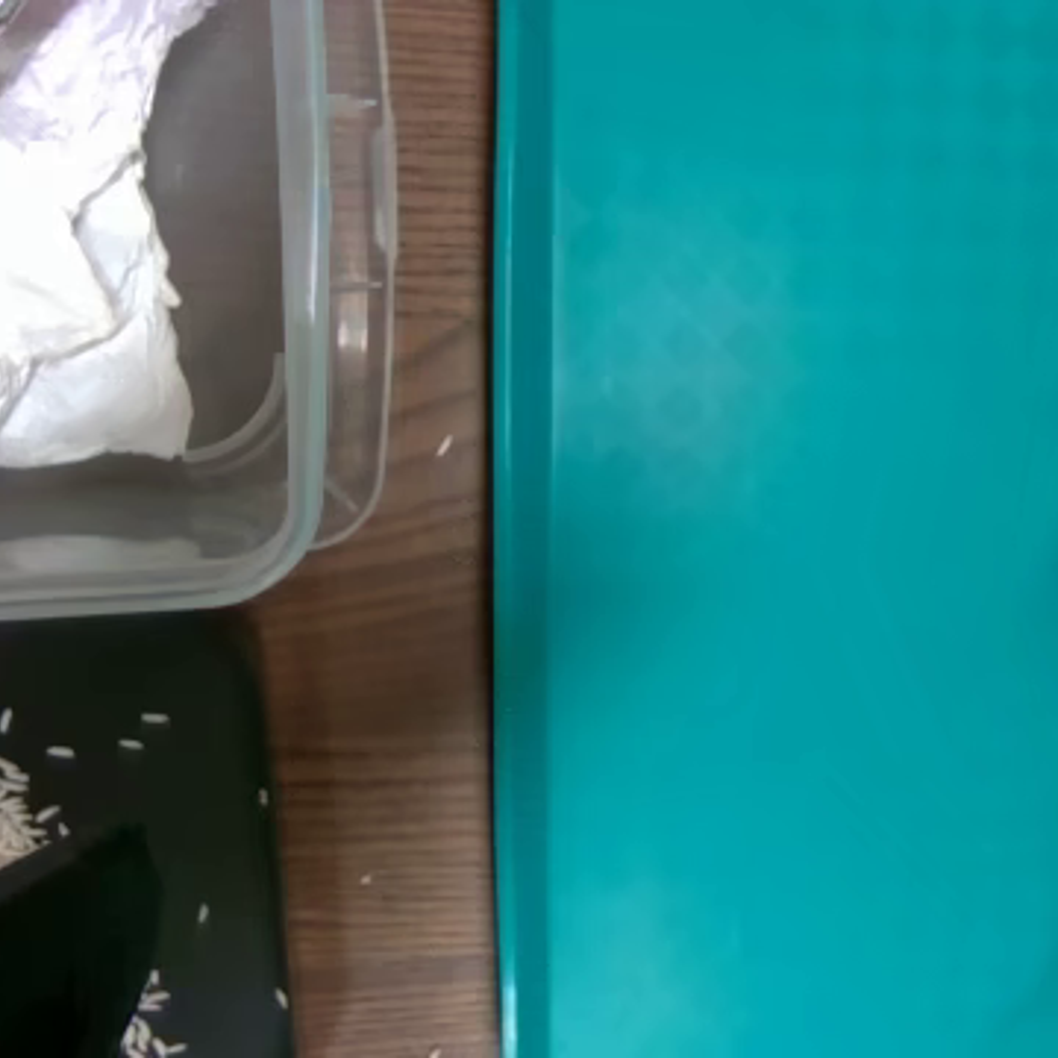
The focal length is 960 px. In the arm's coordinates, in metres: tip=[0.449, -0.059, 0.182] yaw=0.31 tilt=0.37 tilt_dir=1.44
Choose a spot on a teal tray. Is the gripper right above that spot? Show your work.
Teal tray: at (900, 245)
Spot straight below the gripper: (511, 573)
Gap right in the image ≈ 0.114 m
Gap up in the image ≈ 0.096 m
Image right, in the arm's axes = (cos(yaw), sin(yaw)) = (cos(0.31), sin(0.31)) = (0.952, 0.305)
Image up, in the arm's axes = (-sin(yaw), cos(yaw)) = (-0.305, 0.952)
Move = gap right · image right + gap up · image up = 0.114 · (0.952, 0.305) + 0.096 · (-0.305, 0.952) = (0.079, 0.126) m
New position = tip + move = (0.449, -0.059) + (0.079, 0.126) = (0.528, 0.067) m
Length of the move = √(0.079² + 0.126²) = 0.149 m
Lined up (within 0.02 m)? 0.149 ≥ 0.02, so no
